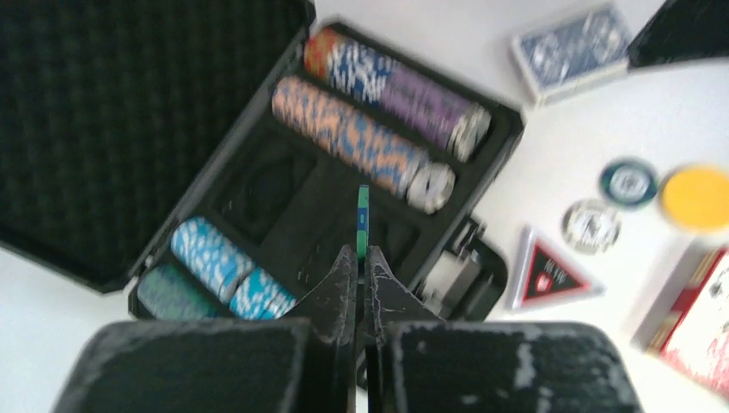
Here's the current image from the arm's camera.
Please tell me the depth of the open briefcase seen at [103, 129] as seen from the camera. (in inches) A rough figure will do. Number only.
13

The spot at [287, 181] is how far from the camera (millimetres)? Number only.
336

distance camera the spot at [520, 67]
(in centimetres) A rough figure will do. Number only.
33

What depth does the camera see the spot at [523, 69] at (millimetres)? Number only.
322

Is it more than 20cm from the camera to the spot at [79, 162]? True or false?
true

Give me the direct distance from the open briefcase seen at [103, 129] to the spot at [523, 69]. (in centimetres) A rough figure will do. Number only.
37

